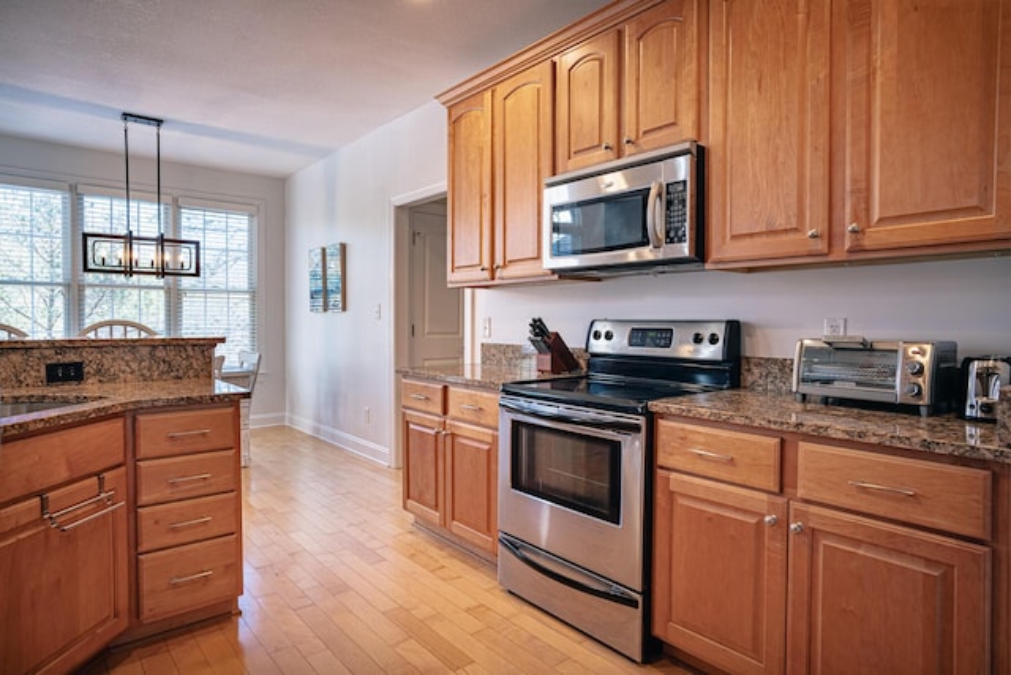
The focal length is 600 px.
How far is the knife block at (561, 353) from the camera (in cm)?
293.4
